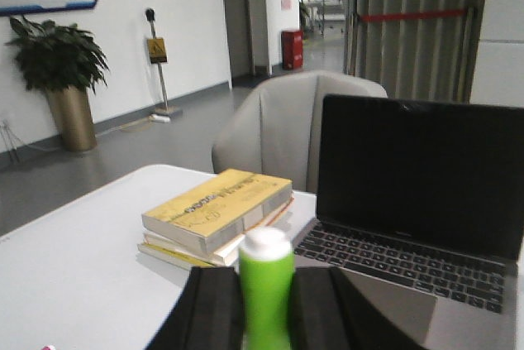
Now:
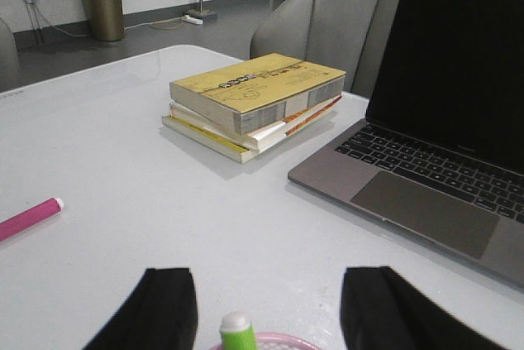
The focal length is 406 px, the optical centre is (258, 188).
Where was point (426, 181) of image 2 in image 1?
[372, 272]
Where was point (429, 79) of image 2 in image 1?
[360, 180]
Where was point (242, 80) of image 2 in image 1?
[204, 202]
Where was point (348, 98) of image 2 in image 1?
[300, 196]
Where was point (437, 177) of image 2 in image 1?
[381, 266]
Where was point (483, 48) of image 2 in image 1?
[396, 153]
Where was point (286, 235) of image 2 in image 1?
hidden
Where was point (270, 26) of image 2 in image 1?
[227, 136]
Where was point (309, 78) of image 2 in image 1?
[261, 191]
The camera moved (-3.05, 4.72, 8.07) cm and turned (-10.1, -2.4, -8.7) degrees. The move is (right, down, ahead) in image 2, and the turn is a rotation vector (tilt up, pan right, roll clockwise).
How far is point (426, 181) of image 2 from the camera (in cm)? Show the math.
In image 1: (372, 272)
Lens distortion: small
Corrected for the turn = (372, 272) rotated by (10.1, 2.4, 8.7) degrees = (379, 217)
Shift in x = 379 - 426 = -47 px
Pixels from centre = 379 - 258 = 121 px
Depth = (focal length * move right - pixels from centre * move ahead) / shift = (406 * (-3.05) - 121 * 8.07) / (-47) = (-1238.3 - 976.47) / (-47) = -2214.77 / (-47) = 47.1 cm
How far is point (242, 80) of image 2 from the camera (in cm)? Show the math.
In image 1: (204, 202)
Lens distortion: small
Corrected for the turn = (204, 202) rotated by (10.1, 2.4, 8.7) degrees = (225, 123)
Shift in y = 123 - 80 = 43 px
Pixels from centre = 123 - 188 = -65 px
Depth = (focal length * move down - pixels from centre * move ahead) / shift = (406 * 4.72 - (-65) * 8.07) / 43 = (1916.32 - (-524.55)) / 43 = 2440.87 / 43 = 56.8 cm
